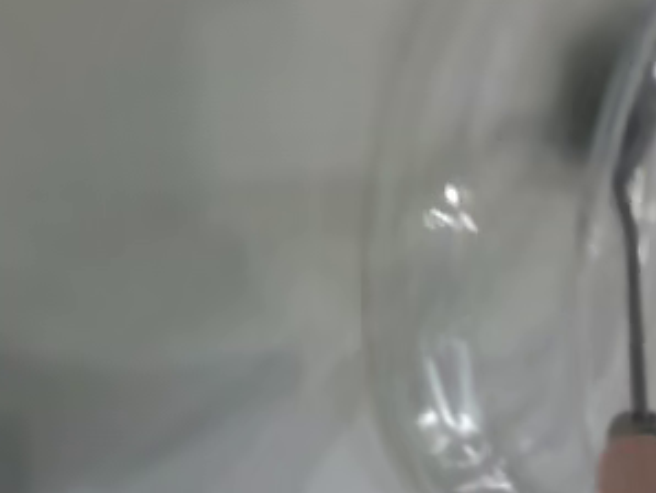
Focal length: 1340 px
Q1. How much more remote from the camera is the surface at (542, 102) than the surface at (144, 113)?
A1. Around 7.1 cm

Q2. Taking the surface at (122, 337) as the reference, how far behind it is the surface at (564, 177) in depth?
A2. Around 8.0 cm

Q3. Give me the range from the camera to the surface at (650, 106).
A3. Around 23.7 cm

Q4. Looking at this photo, would you say the surface at (487, 240) is nearer to the camera than the surface at (78, 117)? True or false?
A4. False

Q5. Using depth, how far is the surface at (122, 337) from the surface at (542, 102)?
A5. Around 9.1 cm

